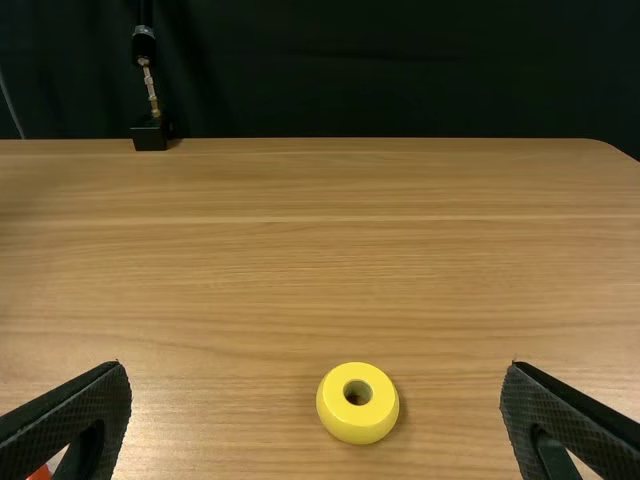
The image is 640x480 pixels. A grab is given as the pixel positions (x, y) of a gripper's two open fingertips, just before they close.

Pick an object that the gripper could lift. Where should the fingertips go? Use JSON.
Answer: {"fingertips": [[299, 400], [415, 422]]}

